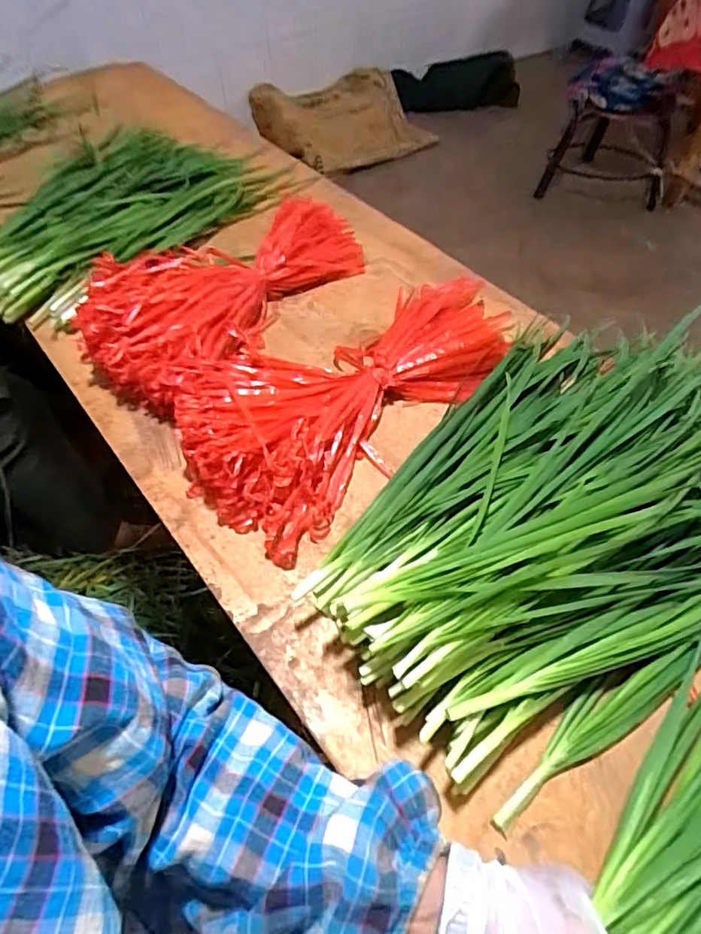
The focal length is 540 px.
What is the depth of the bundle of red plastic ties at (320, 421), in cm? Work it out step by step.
Opposite edges: (219, 524), (478, 282)
Real size ≈ 34.8 cm
Size in the image = √((478 - 219)² + (524 - 282)²) = 354 px
Depth = focal length × real size / size in the image = 540 × 34.8 / 354 = 53.1 cm
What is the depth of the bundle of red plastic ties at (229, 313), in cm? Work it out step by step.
Opposite edges: (98, 379), (328, 205)
Real size ≈ 31.7 cm
Size in the image = √((328 - 98)² + (379 - 205)²) = 288 px
Depth = focal length × real size / size in the image = 540 × 31.7 / 288 = 59.4 cm
